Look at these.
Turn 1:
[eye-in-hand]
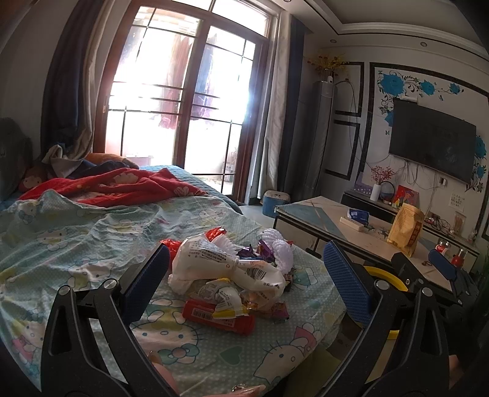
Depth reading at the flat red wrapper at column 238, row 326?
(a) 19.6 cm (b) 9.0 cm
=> a
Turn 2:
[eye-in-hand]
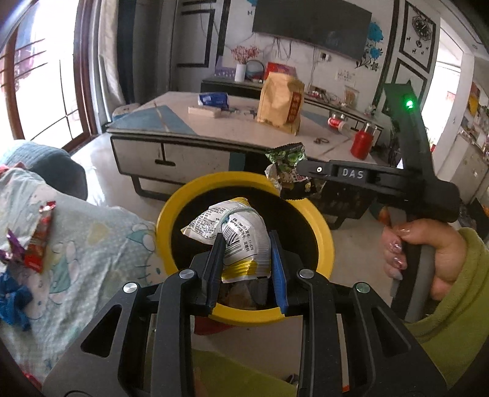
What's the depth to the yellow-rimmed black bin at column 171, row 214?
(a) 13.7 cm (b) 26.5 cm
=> b
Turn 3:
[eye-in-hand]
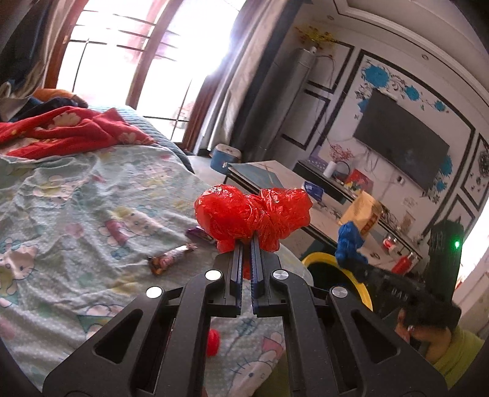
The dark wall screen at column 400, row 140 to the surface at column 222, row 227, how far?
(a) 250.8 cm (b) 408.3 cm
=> a
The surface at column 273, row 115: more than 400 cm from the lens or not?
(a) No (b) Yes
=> a
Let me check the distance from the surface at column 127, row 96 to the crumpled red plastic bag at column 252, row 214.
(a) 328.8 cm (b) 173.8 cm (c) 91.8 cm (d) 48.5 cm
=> b
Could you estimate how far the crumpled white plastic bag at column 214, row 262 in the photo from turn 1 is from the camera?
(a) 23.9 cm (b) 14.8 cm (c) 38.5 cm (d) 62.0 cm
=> a
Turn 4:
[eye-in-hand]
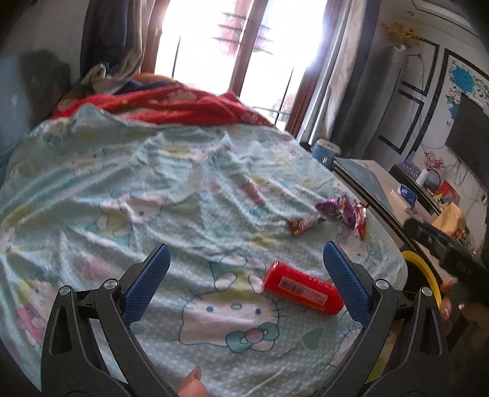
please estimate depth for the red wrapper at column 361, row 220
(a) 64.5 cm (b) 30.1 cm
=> b
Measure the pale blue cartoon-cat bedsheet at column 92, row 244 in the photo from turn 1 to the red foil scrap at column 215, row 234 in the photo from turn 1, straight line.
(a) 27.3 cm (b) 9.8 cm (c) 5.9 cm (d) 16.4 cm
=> a
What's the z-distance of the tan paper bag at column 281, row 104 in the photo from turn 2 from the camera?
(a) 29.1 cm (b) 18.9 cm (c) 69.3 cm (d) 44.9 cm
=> c
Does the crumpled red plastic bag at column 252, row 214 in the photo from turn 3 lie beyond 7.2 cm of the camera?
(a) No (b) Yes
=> b
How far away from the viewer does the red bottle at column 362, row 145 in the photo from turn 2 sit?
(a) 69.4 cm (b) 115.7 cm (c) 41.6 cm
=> a
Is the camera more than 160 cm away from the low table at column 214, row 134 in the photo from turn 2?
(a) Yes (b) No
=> b
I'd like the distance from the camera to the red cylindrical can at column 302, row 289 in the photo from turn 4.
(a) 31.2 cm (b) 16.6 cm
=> b
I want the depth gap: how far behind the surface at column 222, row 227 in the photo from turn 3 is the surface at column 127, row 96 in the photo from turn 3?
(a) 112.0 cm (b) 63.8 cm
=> a
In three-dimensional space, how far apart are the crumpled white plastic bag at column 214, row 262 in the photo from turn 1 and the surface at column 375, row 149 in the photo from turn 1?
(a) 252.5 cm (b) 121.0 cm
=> a
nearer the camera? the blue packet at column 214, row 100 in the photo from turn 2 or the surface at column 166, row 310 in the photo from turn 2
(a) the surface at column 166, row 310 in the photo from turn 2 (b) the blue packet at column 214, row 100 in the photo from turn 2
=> a
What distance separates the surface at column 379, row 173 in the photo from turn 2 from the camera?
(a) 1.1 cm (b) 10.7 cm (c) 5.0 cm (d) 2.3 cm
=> b
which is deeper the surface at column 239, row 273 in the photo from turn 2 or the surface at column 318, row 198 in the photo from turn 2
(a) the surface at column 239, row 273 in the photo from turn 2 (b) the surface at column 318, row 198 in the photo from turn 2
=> b
